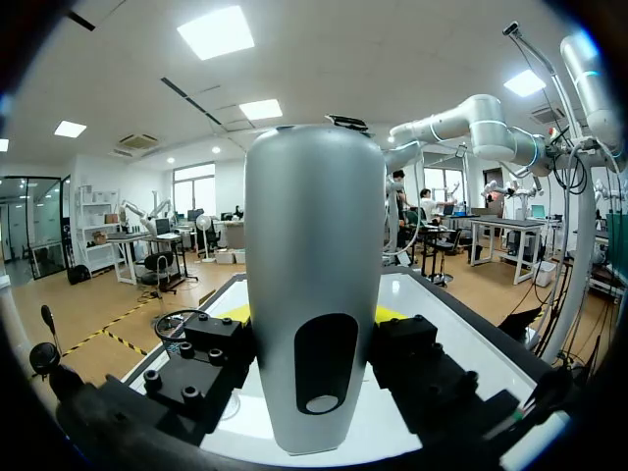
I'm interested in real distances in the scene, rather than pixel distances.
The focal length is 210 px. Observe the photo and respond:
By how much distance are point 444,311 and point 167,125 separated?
4129mm

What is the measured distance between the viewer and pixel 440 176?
4.908 meters

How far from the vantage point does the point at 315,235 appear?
2.72 inches

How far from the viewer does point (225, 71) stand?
66.93 inches

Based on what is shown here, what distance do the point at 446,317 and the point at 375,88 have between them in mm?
3013

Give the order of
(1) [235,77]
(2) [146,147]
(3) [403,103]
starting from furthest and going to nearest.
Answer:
(2) [146,147] > (3) [403,103] > (1) [235,77]

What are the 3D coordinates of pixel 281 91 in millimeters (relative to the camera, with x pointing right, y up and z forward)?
(-456, 1923, 2418)

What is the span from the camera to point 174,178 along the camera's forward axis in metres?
5.156

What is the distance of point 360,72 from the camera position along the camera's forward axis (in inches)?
77.59

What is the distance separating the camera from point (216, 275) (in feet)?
9.972

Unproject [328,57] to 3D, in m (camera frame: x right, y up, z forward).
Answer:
(0.158, 1.881, 1.690)

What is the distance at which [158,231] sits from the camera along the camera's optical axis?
2182mm

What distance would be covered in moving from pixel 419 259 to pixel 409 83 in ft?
8.656

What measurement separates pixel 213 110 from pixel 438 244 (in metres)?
3.776

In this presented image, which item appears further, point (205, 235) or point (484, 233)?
point (484, 233)

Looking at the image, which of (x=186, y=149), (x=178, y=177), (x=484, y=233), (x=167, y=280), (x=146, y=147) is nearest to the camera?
(x=167, y=280)

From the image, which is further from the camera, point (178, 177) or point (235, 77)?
point (178, 177)

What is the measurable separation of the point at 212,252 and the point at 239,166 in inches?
96.64

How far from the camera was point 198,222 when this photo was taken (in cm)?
390.6

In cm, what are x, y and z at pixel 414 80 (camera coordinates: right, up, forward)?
(134.4, 197.9, 199.8)

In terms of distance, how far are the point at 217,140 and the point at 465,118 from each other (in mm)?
4435

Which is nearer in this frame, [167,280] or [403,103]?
[167,280]

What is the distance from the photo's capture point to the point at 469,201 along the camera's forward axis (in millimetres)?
3406
